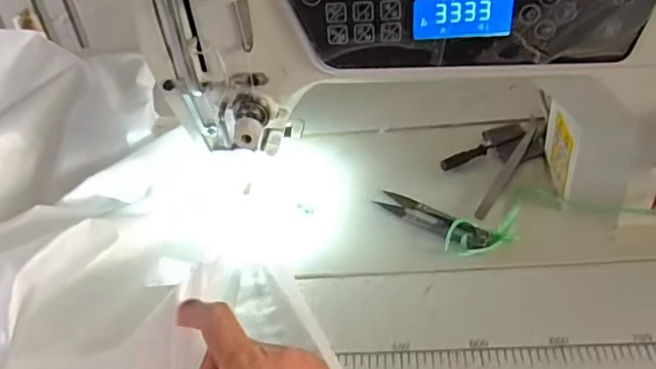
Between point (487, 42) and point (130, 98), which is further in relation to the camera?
point (130, 98)

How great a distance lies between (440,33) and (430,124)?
0.207 metres

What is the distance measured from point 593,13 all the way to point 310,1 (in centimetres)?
16.0

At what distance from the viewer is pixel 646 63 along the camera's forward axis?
0.361 m

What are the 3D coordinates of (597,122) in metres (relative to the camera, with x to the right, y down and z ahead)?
(0.180, -0.041, 0.405)

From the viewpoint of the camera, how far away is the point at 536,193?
478 mm

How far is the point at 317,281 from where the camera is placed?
1.408 ft

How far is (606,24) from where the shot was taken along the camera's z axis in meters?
0.345

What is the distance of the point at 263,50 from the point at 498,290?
0.737 ft

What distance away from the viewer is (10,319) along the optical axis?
0.351m

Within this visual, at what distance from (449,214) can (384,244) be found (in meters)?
0.057

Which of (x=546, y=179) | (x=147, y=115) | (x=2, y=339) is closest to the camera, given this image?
(x=2, y=339)

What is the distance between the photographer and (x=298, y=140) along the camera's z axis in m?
0.564

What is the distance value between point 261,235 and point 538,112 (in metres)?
0.273

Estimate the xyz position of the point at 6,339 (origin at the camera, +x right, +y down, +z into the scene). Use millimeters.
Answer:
(-184, 89, 348)

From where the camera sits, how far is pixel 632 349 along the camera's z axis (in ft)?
1.214

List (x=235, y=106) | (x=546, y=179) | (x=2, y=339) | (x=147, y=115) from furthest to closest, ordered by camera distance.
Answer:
(x=147, y=115) → (x=546, y=179) → (x=235, y=106) → (x=2, y=339)

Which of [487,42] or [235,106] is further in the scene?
[235,106]

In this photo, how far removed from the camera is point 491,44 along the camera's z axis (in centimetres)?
35.8

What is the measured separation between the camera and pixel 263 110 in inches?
15.75

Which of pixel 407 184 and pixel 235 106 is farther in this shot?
pixel 407 184

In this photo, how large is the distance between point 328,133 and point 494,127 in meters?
0.151

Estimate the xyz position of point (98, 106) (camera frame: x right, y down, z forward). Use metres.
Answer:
(-0.207, -0.070, 0.547)
